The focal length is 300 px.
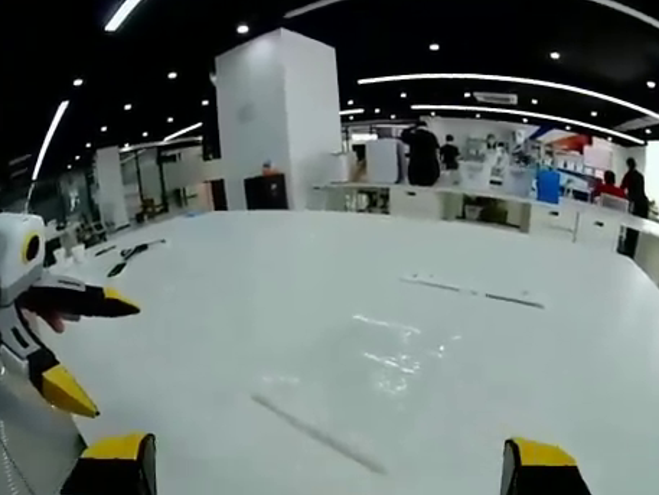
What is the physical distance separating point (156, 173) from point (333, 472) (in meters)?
6.69

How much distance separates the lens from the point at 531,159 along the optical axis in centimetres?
452.6

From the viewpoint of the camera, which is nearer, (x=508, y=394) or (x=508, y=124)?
(x=508, y=394)

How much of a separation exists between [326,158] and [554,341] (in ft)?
9.61

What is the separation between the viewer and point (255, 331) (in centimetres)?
44.9

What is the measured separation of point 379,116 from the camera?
19.286 feet

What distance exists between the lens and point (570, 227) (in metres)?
1.76

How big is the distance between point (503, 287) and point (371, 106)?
600.4cm

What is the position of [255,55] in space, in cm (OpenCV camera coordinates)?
(-72.4, -198.8, 259.6)

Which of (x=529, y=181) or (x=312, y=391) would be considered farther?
(x=529, y=181)

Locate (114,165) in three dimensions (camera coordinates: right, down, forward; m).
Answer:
(-4.391, -1.903, 5.028)

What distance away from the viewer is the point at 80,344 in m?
0.41

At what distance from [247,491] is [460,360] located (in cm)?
29.6

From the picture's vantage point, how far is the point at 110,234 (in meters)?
4.92

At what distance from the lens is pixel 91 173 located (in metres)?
4.75

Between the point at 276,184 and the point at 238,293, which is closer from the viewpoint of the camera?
the point at 238,293

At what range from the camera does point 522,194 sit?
2.10m

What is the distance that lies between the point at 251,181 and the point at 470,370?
274.5 cm

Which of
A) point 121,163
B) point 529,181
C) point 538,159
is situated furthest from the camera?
point 121,163

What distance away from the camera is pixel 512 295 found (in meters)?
0.51

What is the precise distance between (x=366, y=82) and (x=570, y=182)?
409.7 cm

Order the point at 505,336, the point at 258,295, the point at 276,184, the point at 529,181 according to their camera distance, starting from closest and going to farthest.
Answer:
1. the point at 505,336
2. the point at 258,295
3. the point at 529,181
4. the point at 276,184

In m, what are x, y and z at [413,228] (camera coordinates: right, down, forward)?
(0.288, -0.069, 1.028)
